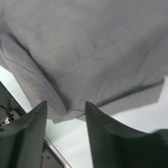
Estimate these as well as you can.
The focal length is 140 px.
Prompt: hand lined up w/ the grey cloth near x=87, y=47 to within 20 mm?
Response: No

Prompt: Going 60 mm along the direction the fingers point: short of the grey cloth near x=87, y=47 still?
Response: Yes

